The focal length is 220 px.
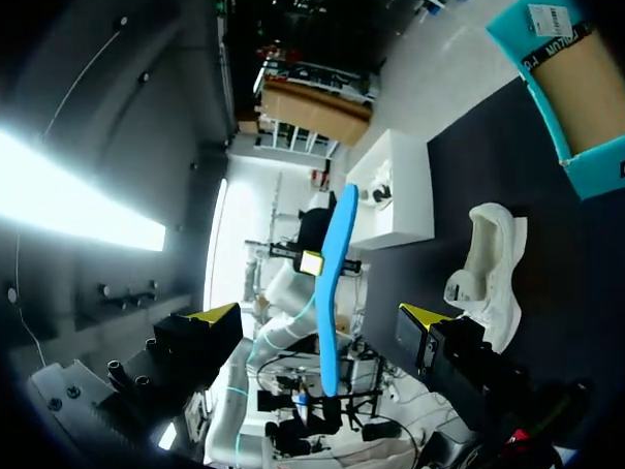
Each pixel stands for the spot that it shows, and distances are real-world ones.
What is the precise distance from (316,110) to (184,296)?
175.96 inches

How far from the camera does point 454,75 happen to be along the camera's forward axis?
120.3 cm

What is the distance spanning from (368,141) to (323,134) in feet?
3.042

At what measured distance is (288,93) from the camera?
112.67 inches

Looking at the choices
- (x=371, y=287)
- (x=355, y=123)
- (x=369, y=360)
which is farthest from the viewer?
(x=355, y=123)

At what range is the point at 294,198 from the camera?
17.038 ft

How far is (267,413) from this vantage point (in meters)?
3.808

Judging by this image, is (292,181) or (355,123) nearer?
(355,123)

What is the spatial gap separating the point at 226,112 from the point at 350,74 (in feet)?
9.469

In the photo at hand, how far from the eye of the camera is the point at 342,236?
213 millimetres

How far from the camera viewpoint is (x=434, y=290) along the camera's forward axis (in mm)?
490

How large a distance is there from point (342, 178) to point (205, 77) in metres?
3.323

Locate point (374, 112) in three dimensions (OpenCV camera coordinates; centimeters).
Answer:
(95.1, -190.8, 293.4)

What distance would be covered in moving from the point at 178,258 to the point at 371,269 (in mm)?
4901

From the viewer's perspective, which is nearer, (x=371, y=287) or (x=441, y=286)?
(x=441, y=286)

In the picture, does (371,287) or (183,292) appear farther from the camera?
(183,292)

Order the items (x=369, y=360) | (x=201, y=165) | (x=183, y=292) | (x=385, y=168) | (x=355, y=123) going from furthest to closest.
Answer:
(x=201, y=165)
(x=183, y=292)
(x=355, y=123)
(x=369, y=360)
(x=385, y=168)

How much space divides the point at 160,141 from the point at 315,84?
270.9 centimetres

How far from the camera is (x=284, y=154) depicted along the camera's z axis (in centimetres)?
517.7

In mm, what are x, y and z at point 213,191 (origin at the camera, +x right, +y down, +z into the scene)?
(-2380, -1013, 4799)

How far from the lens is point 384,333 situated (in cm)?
68.5

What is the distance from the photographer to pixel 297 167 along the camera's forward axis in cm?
528.7

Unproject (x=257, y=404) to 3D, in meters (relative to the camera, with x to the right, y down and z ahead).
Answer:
(-1.307, 3.930, 3.824)
